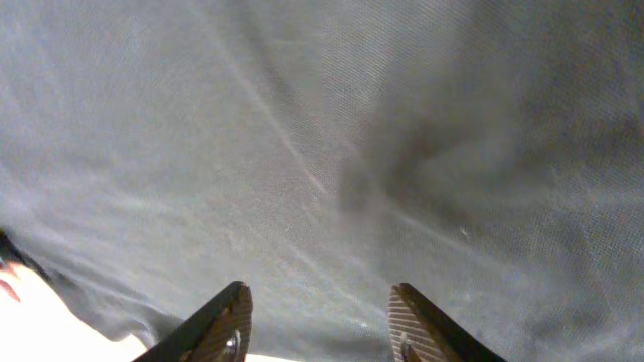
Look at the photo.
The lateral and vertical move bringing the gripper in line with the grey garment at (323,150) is 0.2 centimeters right and 2.7 centimeters up.
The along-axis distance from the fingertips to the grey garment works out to 5.2 centimeters.
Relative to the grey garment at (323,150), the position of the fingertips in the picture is lower.
